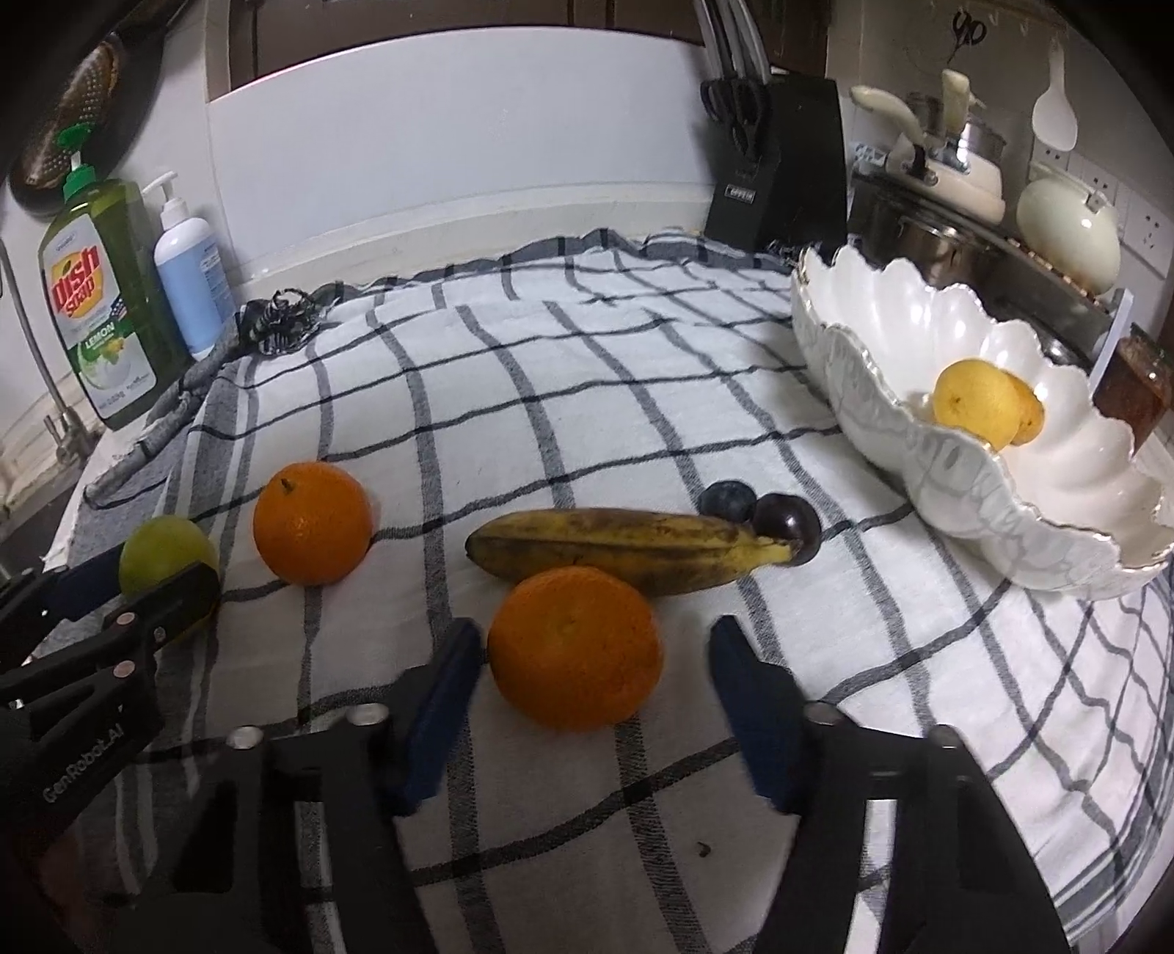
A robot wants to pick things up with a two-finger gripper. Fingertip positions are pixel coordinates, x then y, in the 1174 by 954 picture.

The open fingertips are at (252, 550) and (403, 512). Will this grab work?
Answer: Yes

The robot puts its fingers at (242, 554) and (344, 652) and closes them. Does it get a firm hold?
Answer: No

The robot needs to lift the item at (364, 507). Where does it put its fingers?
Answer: [[269, 598], [371, 485]]

